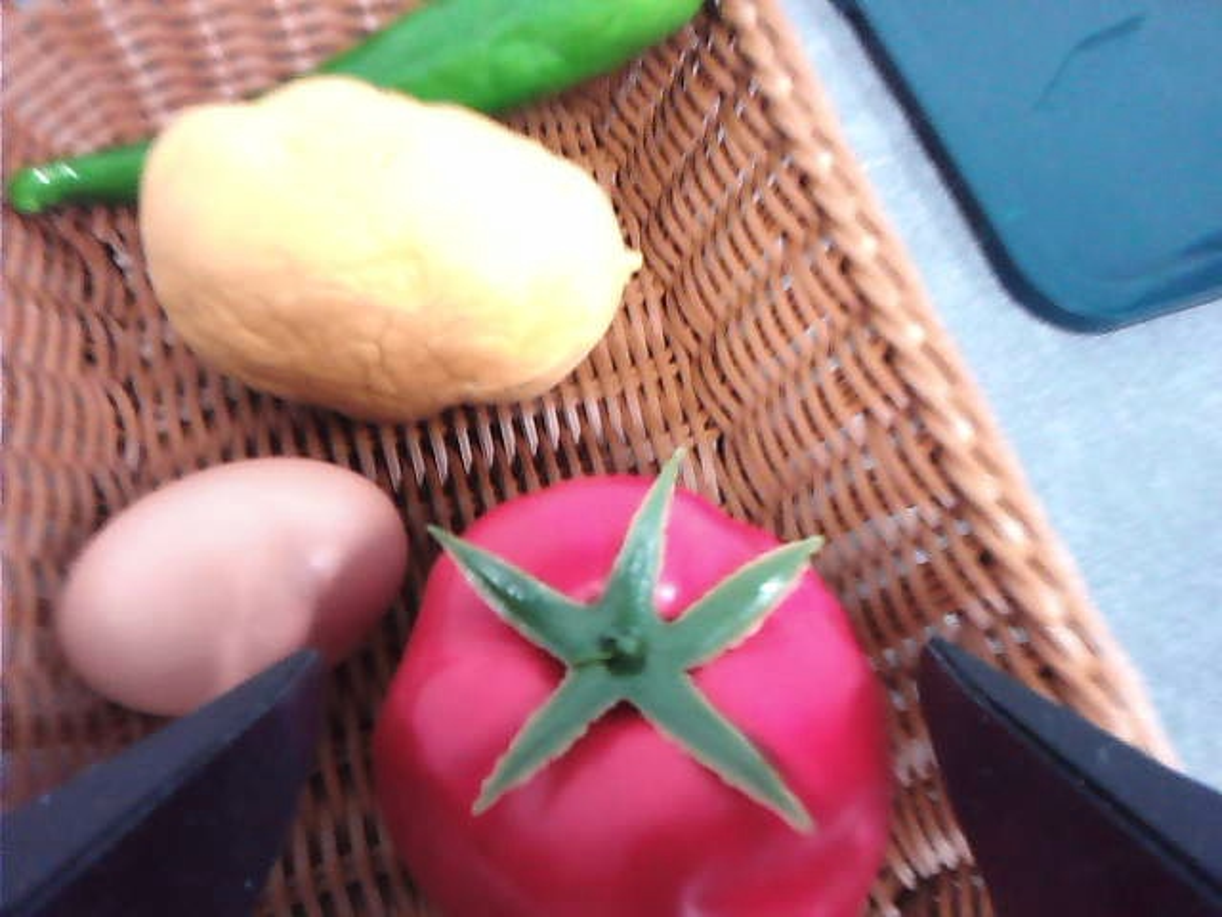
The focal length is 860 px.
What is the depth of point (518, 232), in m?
0.165
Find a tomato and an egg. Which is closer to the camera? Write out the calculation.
Tomato: at (621, 826), depth ≈ 11.0 cm
Egg: at (252, 562), depth ≈ 15.2 cm
Compare the depths: 11.0 < 15.2
Closer to the camera: tomato
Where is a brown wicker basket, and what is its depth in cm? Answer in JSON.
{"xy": [778, 344], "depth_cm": 19.1}
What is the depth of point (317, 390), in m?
0.173
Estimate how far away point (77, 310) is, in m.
0.198
